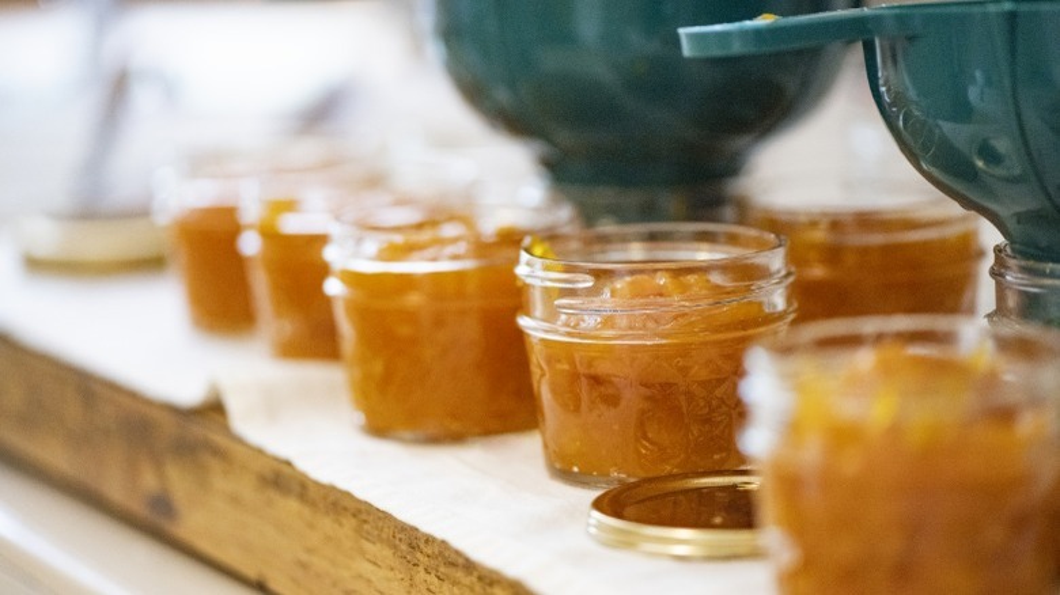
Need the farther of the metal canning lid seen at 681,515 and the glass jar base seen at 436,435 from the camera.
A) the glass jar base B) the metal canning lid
A
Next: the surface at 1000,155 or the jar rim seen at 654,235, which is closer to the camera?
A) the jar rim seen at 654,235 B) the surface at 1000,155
B
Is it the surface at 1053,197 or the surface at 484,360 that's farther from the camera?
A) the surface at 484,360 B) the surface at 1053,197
A
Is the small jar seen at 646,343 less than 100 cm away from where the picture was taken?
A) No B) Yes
B
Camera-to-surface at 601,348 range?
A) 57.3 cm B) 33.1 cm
A
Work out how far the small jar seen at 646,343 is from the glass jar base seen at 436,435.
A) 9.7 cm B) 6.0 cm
A
